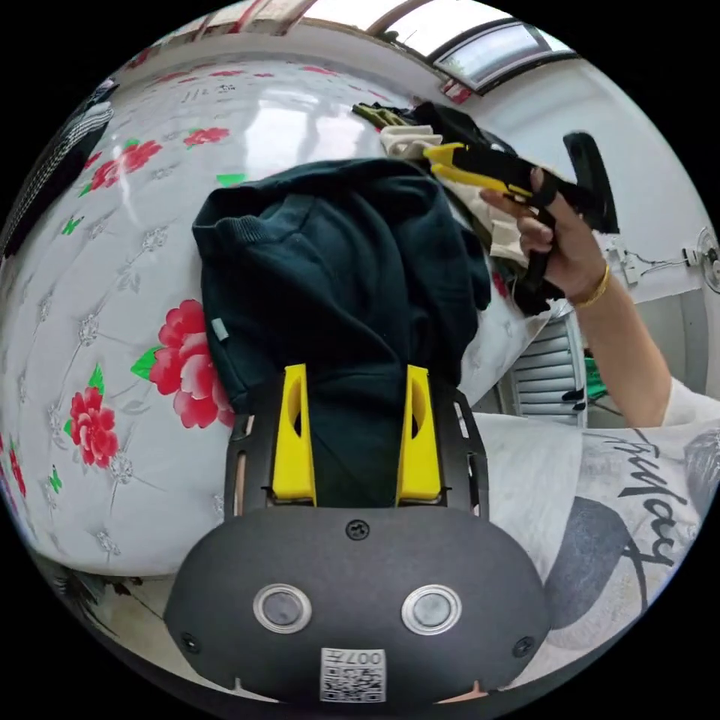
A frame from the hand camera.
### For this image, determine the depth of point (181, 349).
around 0.173 m

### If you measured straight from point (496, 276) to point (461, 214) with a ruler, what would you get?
around 0.213 m

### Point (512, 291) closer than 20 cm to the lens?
nope

